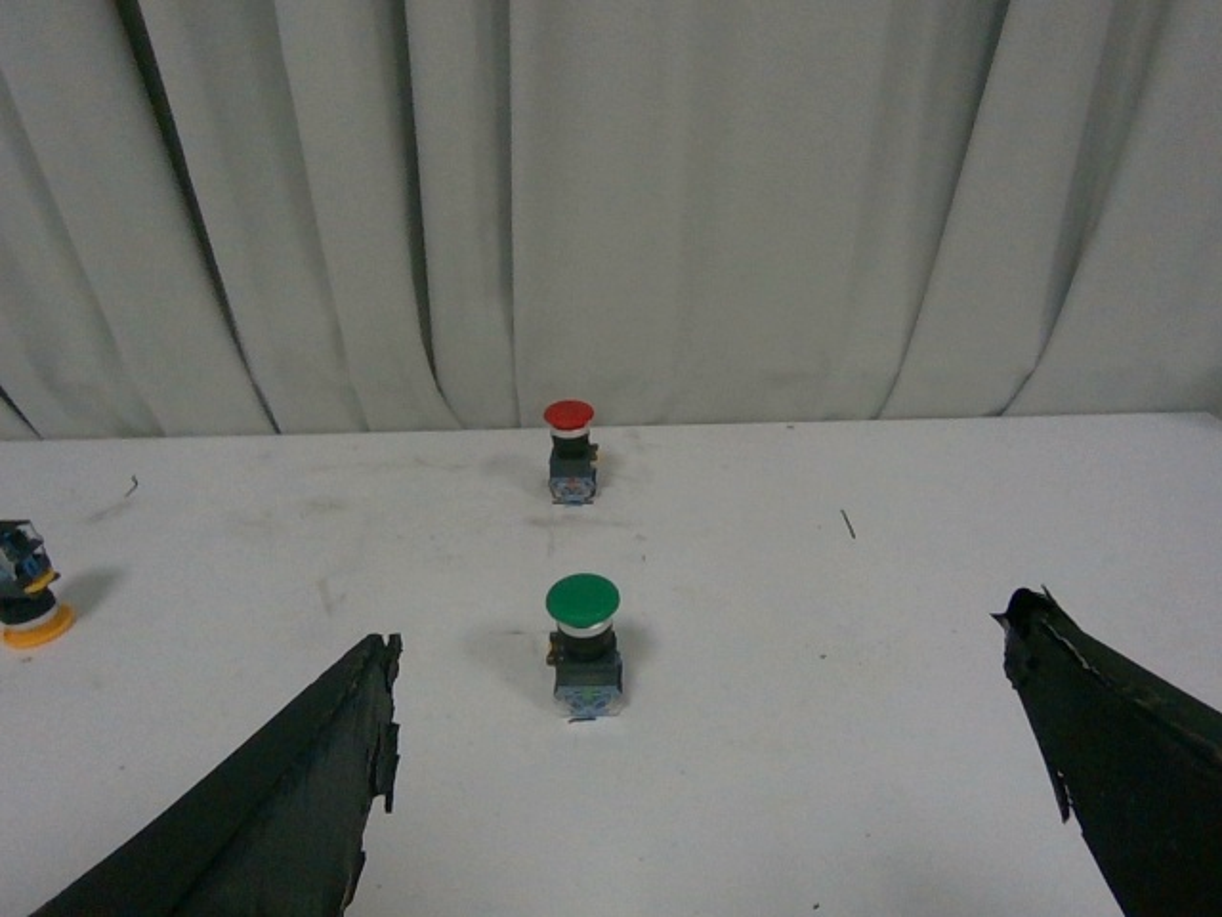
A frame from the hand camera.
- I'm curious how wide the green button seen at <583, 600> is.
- about 4 centimeters
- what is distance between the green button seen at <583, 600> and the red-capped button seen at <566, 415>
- about 21 centimeters
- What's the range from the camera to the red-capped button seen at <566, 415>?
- about 57 centimeters
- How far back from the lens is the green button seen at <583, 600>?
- about 38 centimeters
